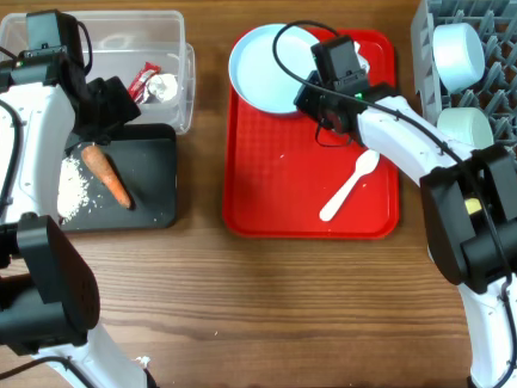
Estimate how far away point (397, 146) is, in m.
0.637
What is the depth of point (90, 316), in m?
0.503
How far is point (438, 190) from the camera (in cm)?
53.2
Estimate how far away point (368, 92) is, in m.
0.717
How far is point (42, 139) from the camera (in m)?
0.519
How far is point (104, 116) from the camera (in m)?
0.760
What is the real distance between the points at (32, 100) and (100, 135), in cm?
23.0
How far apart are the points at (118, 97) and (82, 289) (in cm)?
37.7
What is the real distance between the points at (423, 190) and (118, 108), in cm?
45.0
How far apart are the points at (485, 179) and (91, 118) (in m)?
0.494
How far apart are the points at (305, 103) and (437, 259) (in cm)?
38.0
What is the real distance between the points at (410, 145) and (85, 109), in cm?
39.4
